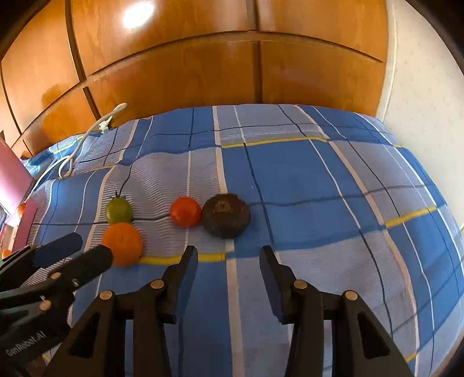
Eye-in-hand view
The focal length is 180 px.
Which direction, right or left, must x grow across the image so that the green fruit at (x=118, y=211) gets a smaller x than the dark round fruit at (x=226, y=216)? right
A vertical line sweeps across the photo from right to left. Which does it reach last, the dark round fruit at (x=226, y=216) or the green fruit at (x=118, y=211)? the green fruit
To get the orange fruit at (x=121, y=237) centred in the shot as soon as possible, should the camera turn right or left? left
